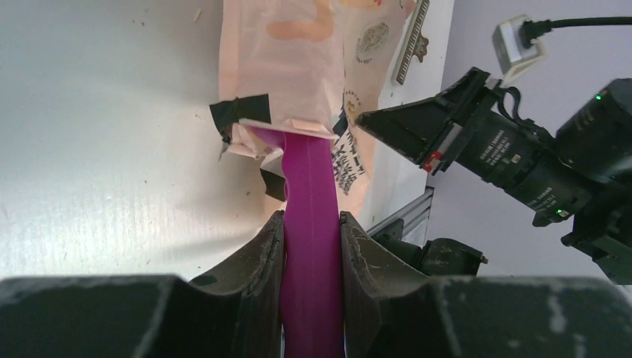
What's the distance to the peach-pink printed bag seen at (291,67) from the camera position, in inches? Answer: 6.2 in.
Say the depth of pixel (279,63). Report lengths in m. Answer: 0.157 m.
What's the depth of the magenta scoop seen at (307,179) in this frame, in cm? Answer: 13.7 cm.
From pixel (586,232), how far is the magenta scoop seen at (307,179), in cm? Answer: 26.2 cm.
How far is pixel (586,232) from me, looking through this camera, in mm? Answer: 262 mm.
